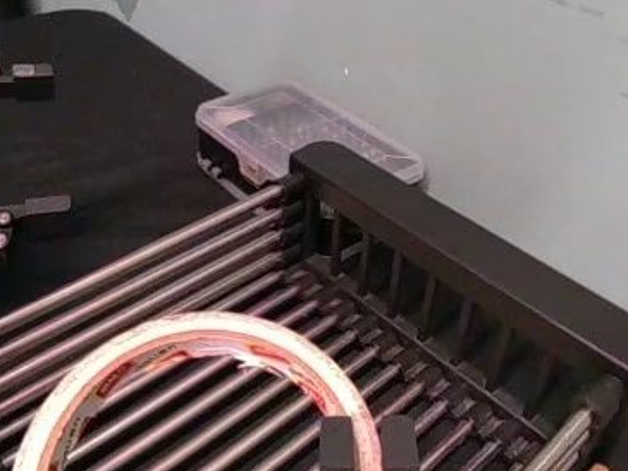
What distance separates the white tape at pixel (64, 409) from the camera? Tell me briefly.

Roughly 18.1 cm from the viewpoint.

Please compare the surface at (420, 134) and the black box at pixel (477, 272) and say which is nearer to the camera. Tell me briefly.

The black box at pixel (477, 272).

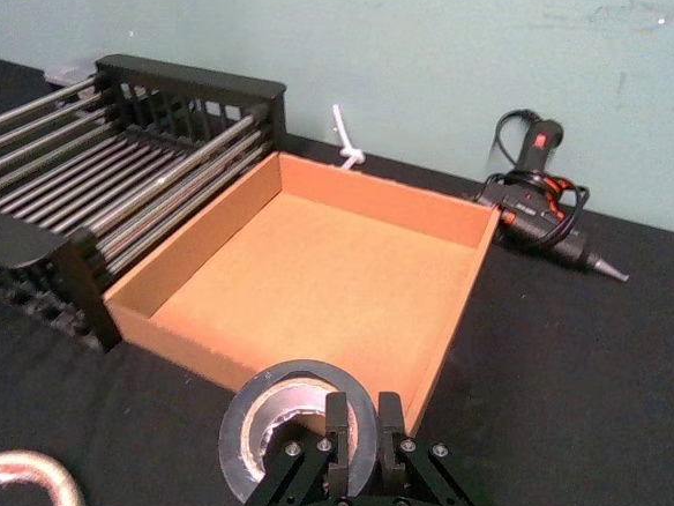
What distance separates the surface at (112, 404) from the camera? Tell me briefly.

Roughly 26.4 cm from the viewpoint.

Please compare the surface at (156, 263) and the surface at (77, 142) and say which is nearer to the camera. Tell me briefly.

The surface at (156, 263).

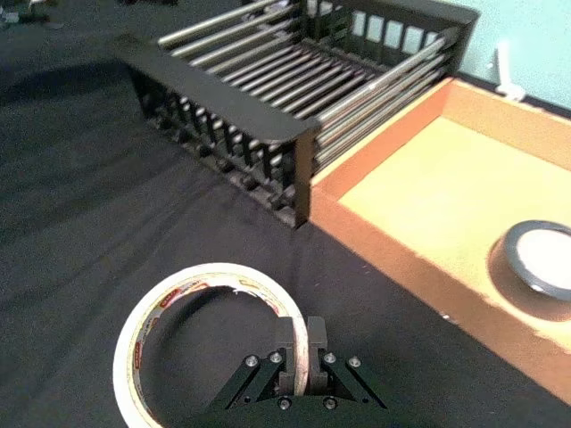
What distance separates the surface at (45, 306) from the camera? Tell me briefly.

Roughly 22.8 cm from the viewpoint.

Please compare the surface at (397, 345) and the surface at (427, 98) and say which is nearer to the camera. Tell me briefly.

The surface at (397, 345).

